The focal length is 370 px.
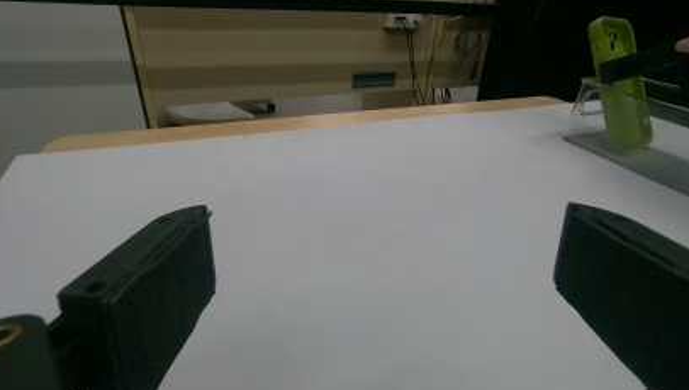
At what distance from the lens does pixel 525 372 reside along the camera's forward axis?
175 millimetres

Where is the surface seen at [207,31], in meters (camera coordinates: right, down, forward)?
(-0.460, -0.552, 1.238)

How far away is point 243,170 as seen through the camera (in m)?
0.332

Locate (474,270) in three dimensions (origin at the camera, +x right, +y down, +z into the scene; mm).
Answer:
(83, 49, 236)

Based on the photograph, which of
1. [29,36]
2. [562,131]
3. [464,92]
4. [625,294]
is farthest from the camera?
[464,92]

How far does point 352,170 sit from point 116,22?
3.809ft

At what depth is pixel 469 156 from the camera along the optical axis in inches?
15.36

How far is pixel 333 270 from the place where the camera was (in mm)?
229

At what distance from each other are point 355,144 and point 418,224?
0.491ft

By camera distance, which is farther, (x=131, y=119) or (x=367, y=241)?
(x=131, y=119)

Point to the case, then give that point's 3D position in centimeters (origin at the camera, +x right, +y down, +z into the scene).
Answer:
(616,87), at (30.3, -12.0, 40.7)

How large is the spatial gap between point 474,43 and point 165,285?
1881 millimetres

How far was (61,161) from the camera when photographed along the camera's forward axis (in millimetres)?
323

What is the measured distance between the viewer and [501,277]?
23.2cm

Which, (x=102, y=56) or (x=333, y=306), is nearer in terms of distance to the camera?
(x=333, y=306)

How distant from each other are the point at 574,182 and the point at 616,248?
1.076 feet

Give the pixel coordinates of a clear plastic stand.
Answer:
(654, 153)

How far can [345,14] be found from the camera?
4.566ft

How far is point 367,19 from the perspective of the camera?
143.6cm
